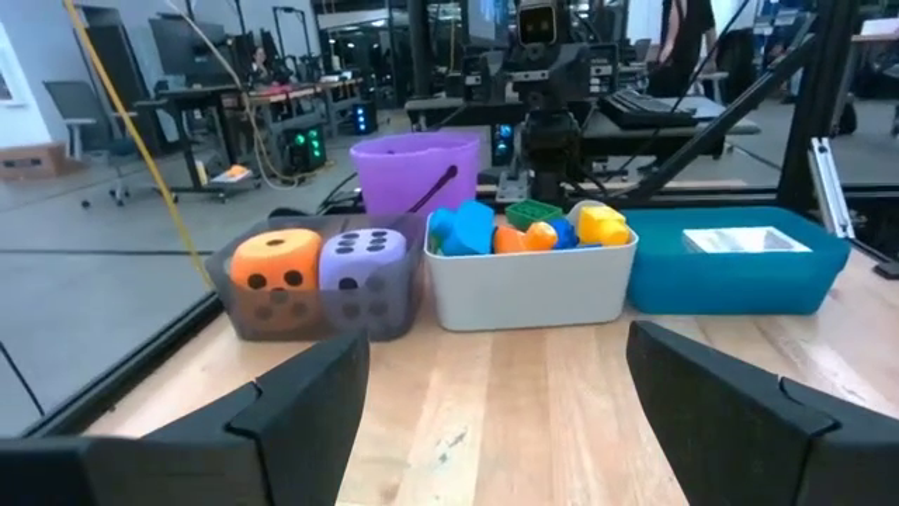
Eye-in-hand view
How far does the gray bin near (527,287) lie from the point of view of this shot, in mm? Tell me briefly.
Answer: Along the camera's viewing axis, the gray bin near (527,287) is 408 mm out.
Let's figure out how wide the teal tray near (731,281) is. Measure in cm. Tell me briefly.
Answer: Side to side, the width of the teal tray near (731,281) is about 17.6 cm.
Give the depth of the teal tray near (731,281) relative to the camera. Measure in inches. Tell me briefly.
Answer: The distance from the camera to the teal tray near (731,281) is 16.2 in.
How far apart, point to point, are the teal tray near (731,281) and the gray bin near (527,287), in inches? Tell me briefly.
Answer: The distance from the teal tray near (731,281) to the gray bin near (527,287) is 7.3 in.
